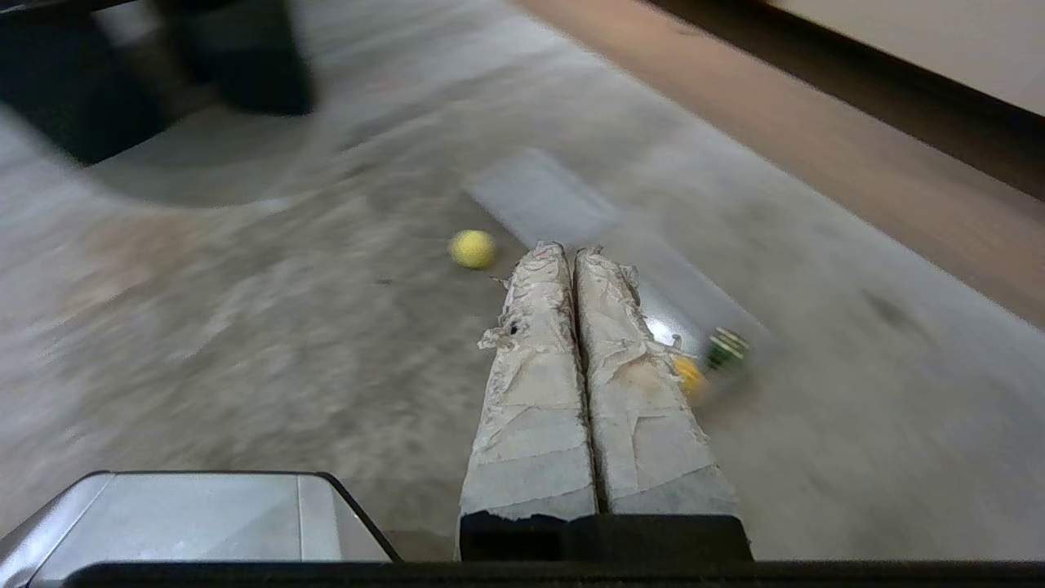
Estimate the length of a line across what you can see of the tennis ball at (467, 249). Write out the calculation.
True span ≈ 8.2 cm
Edge pixels: (448, 249), (495, 249)
Apparent span = 495 − 448 = 47 px
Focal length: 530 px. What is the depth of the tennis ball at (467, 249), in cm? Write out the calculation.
Depth = focal length × true span / apparent span = 530 × 8.2 / 47 = 92.5 cm
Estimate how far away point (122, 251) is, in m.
1.032
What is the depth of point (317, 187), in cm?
111.1
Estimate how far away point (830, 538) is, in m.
0.664
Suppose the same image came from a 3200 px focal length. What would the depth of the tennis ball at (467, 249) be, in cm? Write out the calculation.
Depth = focal length × true span / apparent span = 3200 × 8.2 / 47 = 558.3 cm
